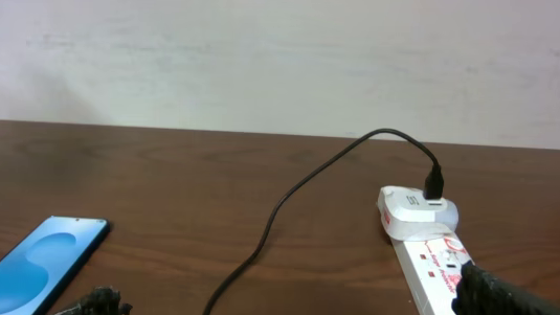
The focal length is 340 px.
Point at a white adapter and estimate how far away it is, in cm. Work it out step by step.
Location: (420, 221)
Opposite edges: (406, 277), (467, 252)
Size in pixels = √((467 − 406)² + (277 − 252)²) = 66 px
Actual size ≈ 6.4 cm
Depth = focal length × actual size / size in pixels = 340 × 6.4 / 66 = 33.0 cm
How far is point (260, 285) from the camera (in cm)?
31.0
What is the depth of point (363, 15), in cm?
50.8
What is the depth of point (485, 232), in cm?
38.8
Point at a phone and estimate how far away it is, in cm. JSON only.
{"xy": [13, 295], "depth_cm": 27.9}
